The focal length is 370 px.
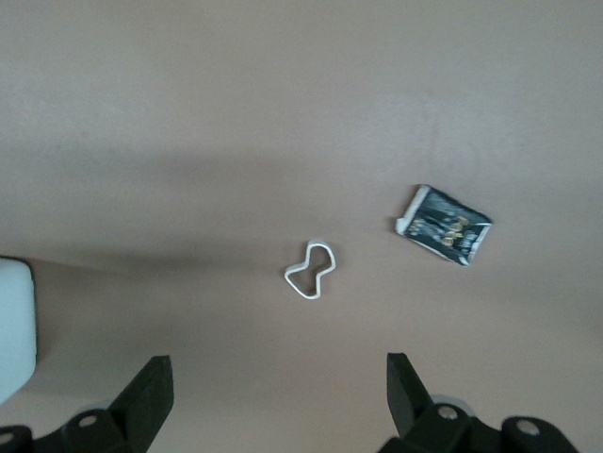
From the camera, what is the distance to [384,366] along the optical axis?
39.9 cm

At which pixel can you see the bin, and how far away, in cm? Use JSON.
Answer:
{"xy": [15, 325], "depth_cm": 36.3}

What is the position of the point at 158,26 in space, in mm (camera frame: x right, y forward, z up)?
(-134, 334, 186)

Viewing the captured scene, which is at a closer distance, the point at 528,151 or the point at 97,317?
the point at 528,151

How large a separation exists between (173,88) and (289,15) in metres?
0.127

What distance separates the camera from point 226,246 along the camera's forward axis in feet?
1.234

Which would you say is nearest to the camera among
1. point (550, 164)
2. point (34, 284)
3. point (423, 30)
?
point (423, 30)

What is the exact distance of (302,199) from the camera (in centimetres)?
36.5

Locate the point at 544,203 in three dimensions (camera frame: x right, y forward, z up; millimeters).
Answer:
(239, 360, 25)

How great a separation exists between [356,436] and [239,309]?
0.203m

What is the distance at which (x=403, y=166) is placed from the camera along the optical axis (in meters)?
0.356

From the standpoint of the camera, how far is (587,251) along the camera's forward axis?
0.369 m

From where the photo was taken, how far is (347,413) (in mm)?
412

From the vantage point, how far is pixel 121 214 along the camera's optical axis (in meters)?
0.371

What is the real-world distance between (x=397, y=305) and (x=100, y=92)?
364 mm

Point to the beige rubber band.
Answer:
(310, 270)

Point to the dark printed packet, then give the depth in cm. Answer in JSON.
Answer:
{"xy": [443, 226], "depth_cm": 33.7}

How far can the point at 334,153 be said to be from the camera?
1.163ft

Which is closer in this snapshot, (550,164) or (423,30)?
(423,30)

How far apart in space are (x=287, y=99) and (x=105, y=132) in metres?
0.181
